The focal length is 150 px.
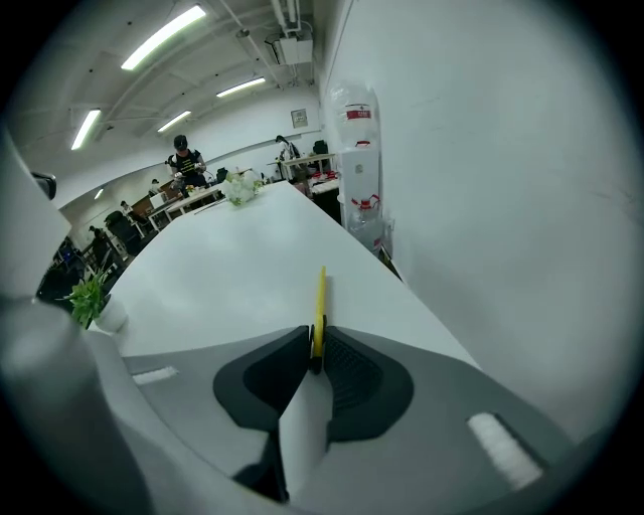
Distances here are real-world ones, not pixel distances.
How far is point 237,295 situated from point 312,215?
0.209 meters

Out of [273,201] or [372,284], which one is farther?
[273,201]

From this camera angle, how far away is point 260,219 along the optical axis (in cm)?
33.4

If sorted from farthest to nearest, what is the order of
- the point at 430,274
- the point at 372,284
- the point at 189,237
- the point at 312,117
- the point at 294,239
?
the point at 312,117 > the point at 430,274 > the point at 189,237 > the point at 294,239 > the point at 372,284

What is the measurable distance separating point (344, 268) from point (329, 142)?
440.5 cm

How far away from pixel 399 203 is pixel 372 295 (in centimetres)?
90.6

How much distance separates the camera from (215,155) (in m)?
3.958

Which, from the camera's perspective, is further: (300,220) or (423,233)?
(423,233)

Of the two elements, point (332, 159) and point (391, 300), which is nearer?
point (391, 300)

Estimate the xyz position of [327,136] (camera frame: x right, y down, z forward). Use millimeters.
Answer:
(215, -3172, 3507)

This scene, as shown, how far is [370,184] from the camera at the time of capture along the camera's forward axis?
106.9 cm

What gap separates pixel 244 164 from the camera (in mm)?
4356

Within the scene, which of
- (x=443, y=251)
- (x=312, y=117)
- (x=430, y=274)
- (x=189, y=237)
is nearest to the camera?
(x=189, y=237)

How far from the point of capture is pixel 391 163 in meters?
0.826

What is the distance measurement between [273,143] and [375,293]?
5536 mm

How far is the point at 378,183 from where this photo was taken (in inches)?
42.28

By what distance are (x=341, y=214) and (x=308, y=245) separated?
1322 millimetres

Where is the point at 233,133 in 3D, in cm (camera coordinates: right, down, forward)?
(-269.3, -379.0, 365.6)

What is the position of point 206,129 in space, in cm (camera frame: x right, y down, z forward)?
(-361.6, -399.1, 335.3)

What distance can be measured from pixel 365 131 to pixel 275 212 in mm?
1025

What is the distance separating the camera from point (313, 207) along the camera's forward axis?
341mm

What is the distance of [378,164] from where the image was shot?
3.232ft

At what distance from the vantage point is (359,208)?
1.036 m
